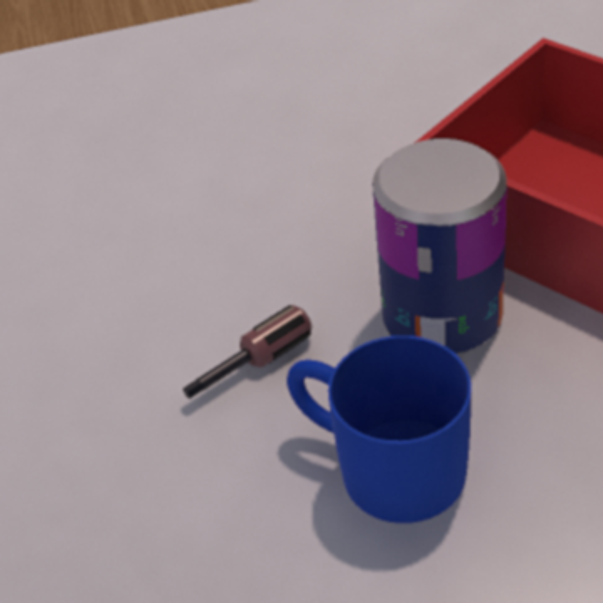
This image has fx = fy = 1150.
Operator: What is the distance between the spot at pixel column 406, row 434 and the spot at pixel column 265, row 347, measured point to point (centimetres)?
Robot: 10.0 cm
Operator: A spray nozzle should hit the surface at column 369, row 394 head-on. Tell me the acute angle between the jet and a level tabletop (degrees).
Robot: 2 degrees
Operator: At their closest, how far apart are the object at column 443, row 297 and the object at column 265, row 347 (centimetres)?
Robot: 4.3 cm
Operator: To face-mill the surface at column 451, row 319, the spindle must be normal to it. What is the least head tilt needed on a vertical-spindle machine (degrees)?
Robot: 90 degrees
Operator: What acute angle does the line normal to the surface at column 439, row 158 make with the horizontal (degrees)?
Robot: 90 degrees
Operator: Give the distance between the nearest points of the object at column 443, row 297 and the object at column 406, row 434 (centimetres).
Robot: 4.8 cm
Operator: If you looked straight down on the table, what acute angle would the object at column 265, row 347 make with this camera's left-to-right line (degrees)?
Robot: 39 degrees
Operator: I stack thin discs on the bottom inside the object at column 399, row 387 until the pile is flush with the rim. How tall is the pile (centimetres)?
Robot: 6.5 cm
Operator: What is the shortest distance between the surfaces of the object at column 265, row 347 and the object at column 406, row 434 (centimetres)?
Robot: 4.8 cm
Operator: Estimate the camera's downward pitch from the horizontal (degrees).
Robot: 44 degrees
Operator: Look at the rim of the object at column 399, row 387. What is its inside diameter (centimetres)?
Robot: 6.9 cm
